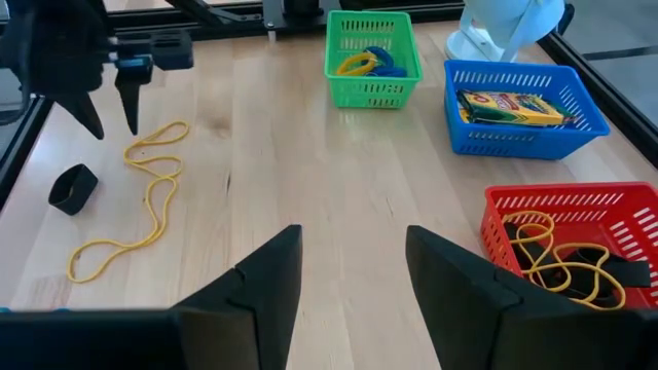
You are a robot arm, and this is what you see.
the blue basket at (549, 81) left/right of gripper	Right
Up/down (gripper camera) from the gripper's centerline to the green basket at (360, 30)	Up
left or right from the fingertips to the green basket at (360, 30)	Right
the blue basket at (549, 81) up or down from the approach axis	Up
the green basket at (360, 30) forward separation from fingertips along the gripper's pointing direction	17.2 inches
